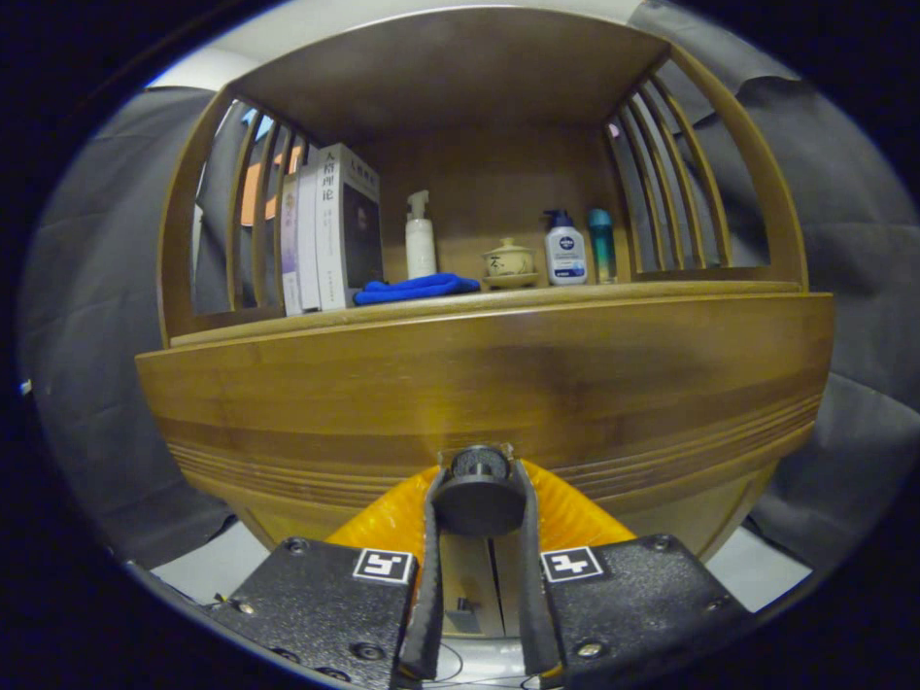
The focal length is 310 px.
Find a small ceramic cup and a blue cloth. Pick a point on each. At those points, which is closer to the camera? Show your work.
Small ceramic cup: pixel (508, 260), depth ≈ 41.3 cm
Blue cloth: pixel (434, 285), depth ≈ 35.9 cm
Comparison: 35.9 < 41.3
Answer: blue cloth
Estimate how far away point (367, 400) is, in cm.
15.7
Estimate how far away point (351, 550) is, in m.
0.06
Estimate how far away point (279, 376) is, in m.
0.16
